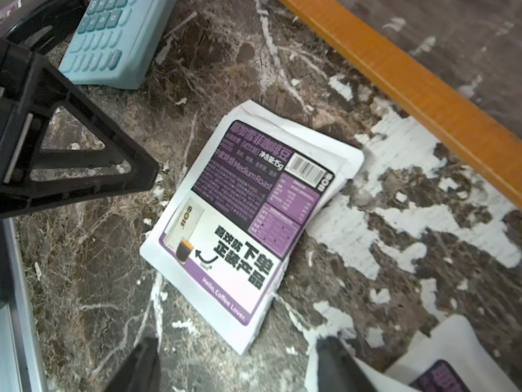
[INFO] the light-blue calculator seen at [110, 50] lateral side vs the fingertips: left
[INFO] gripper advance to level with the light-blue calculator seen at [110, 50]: 23.7 centimeters
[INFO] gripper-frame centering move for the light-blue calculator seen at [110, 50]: left: 11.0 centimeters; up: 4.1 centimeters
